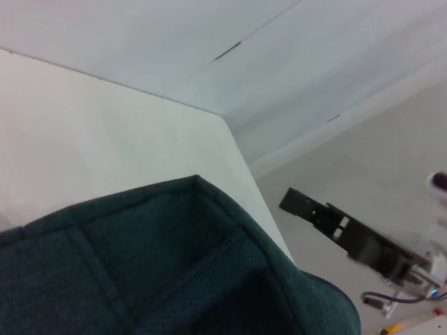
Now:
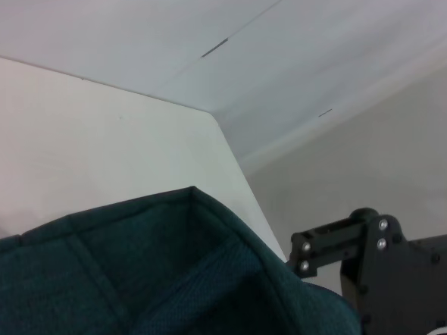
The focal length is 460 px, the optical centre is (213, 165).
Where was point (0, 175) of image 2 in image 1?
[20, 167]
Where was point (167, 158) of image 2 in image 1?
[177, 158]
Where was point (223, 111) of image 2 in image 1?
[233, 114]
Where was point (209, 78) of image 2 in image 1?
[220, 81]
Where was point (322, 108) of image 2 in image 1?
[331, 113]
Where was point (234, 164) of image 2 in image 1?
[243, 166]
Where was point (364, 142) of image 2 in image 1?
[373, 148]
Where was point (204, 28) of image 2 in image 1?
[218, 31]
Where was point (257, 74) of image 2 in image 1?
[268, 78]
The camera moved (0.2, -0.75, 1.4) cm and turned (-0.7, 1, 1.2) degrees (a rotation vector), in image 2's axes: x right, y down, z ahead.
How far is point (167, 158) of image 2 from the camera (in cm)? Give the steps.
Match in image 1: (177, 158)
Lens distortion: small
Without the rotation = (177, 158) rotated by (0.7, -1, -1.2) degrees = (169, 153)
Disparity in y = 153 − 158 = -5 px, too small to triangulate
Estimated depth ≈ 62.3 cm
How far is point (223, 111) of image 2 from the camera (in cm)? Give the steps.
Match in image 1: (233, 114)
Lens distortion: small
Without the rotation = (233, 114) rotated by (0.7, -1, -1.2) degrees = (224, 108)
Disparity in y = 108 − 111 = -3 px, too small to triangulate
Estimated depth ≈ 86.6 cm
